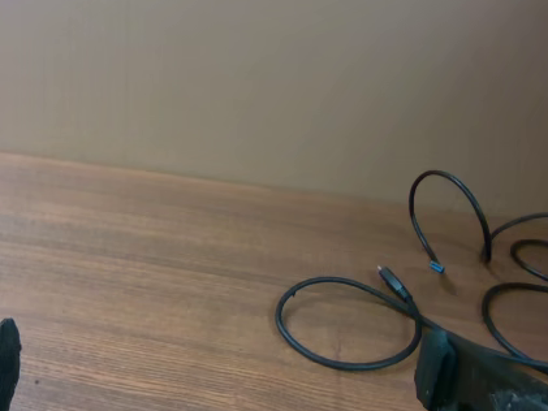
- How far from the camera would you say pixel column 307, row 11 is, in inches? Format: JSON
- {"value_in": 21.0}
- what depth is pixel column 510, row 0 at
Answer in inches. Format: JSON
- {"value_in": 20.8}
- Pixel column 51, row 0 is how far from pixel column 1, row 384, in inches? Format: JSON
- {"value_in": 23.4}
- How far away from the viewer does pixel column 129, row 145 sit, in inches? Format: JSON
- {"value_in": 24.3}
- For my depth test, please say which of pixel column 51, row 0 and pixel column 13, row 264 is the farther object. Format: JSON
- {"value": "pixel column 51, row 0"}
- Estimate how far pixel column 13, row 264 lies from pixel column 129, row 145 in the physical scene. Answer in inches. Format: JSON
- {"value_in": 10.9}
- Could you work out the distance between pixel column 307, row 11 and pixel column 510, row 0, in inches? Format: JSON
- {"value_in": 9.4}
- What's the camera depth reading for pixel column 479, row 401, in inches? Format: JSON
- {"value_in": 3.2}
